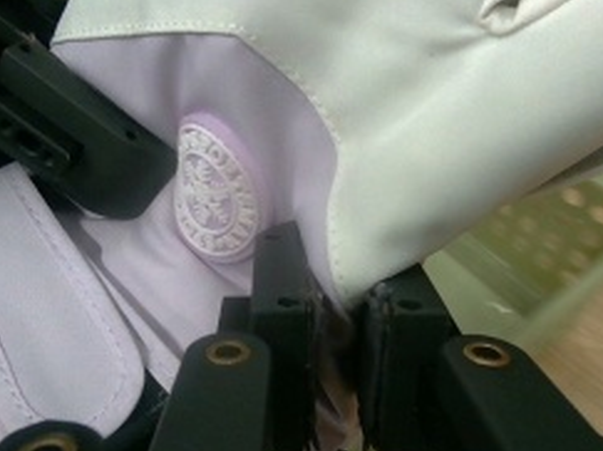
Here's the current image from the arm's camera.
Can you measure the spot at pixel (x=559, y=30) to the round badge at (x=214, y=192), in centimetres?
6.5 centimetres

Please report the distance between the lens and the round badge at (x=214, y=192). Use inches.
4.3 inches

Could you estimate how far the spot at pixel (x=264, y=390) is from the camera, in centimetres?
6.1 centimetres

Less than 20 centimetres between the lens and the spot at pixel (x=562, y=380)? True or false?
False

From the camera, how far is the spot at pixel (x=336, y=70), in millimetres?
86 millimetres

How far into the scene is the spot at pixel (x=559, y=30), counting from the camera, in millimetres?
72 millimetres

